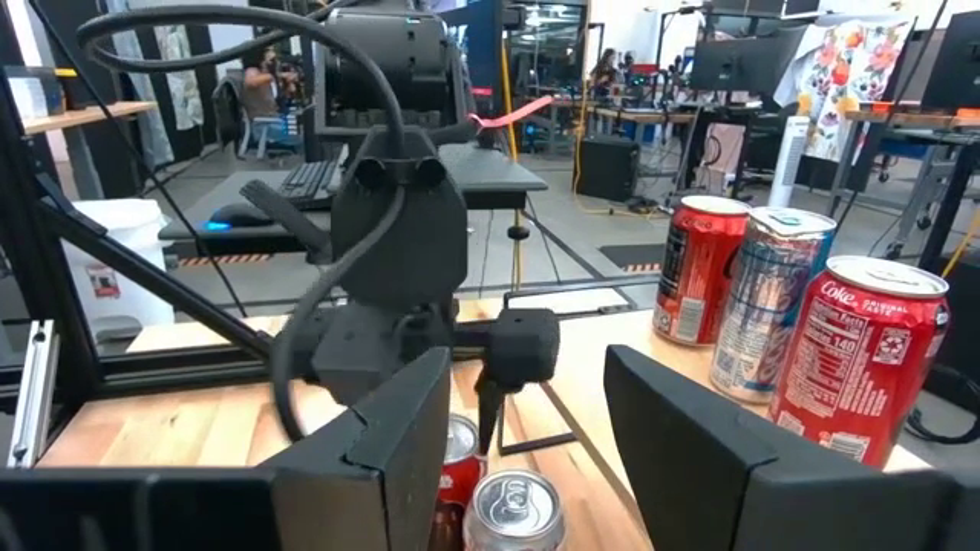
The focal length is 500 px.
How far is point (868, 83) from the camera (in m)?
4.17
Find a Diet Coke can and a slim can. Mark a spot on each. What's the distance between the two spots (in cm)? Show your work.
Diet Coke can: pixel (515, 518), depth ≈ 29.6 cm
Slim can: pixel (784, 251), depth ≈ 31.9 cm
Gap across the image ≈ 23.8 cm
Depth gap = 31.9 - 29.6 = 2.3 cm
Total distance = sqrt(gap across the image^2 + depth gap^2) = sqrt(23.8^2 + 2.3^2) = 23.9 cm
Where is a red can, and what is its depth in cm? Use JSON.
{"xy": [868, 334], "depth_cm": 25.5}
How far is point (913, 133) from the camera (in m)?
2.55
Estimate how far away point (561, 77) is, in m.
5.21
